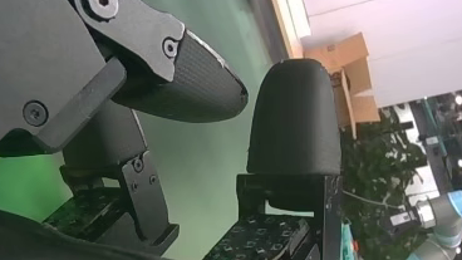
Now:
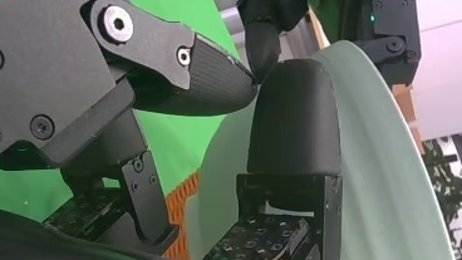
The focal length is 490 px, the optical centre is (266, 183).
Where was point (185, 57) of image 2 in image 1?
moved
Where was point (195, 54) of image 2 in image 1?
moved
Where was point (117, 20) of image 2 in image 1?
moved
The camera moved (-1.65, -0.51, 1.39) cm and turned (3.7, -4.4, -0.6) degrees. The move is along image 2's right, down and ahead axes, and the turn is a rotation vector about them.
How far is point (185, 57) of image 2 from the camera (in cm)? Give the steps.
Match in image 1: it moved, so can't triangulate
Depth ≈ 13.2 cm
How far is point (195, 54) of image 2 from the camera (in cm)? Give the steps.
Match in image 1: it moved, so can't triangulate
Depth ≈ 13.5 cm
